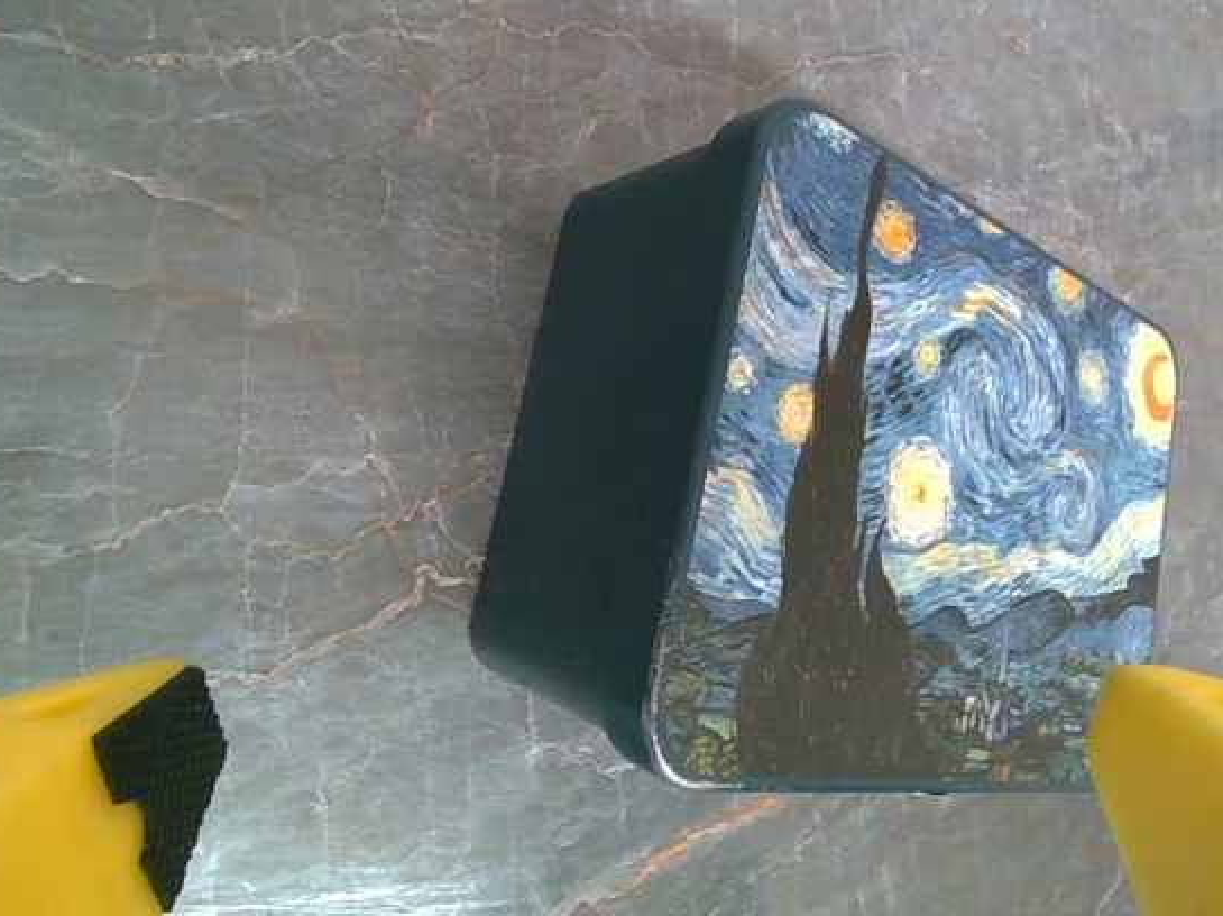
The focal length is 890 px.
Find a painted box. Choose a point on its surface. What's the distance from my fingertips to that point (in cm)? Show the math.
Where the fingertips would meet: at (651, 706), depth ≈ 9.4 cm
Painted box: at (826, 528), depth ≈ 17.0 cm
Ahead = object depth - fingertip depth = 17.0 - 9.4 = 7.6 cm
Right of the fingertips ≈ 3.5 cm
Down from the fingertips ≈ -0.6 cm
Straight-line distance = sqrt(ahead^2 + right^2 + down^2) = sqrt(7.6^2 + 3.5^2 + (-0.6)^2) = 8.4 cm
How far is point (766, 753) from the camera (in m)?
0.158
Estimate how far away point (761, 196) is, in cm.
16.2
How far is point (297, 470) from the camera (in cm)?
18.5
